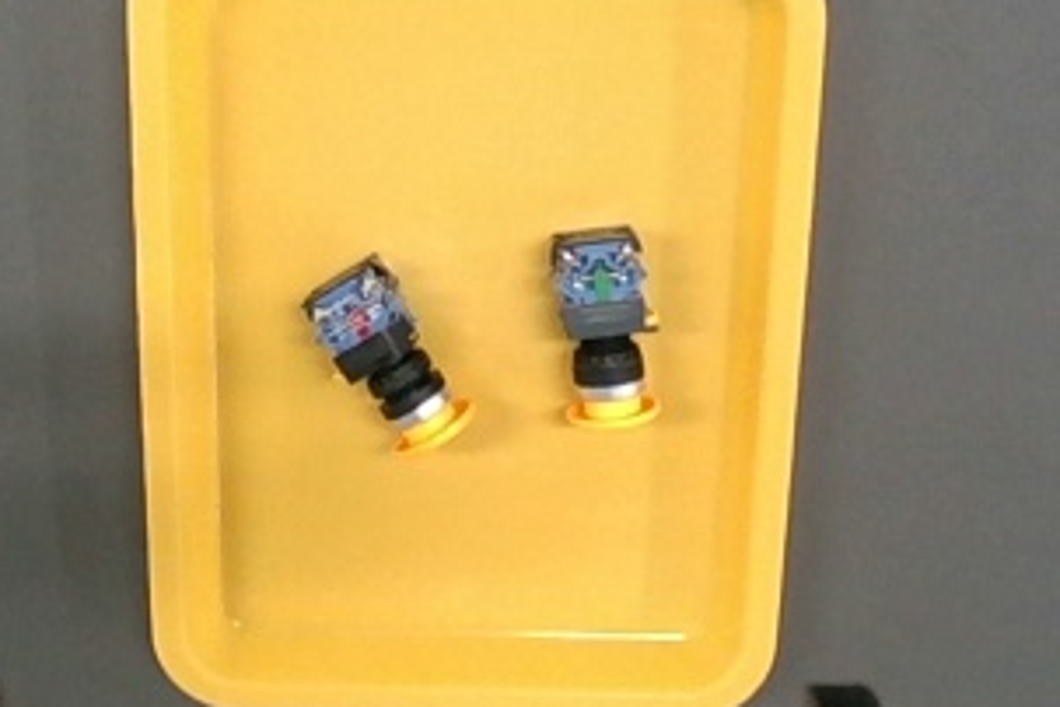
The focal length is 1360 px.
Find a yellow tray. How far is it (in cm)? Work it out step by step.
Location: (414, 92)
Edges: (141, 310), (798, 326)
Size in the image = sqrt((798 - 141)^2 + (326 - 310)^2) = 657 px
True size: about 26.4 cm
Depth = focal length * true size / size in the image = 1360 * 26.4 / 657 = 54.6 cm
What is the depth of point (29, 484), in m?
0.591
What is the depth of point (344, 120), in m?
0.550
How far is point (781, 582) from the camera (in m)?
0.596
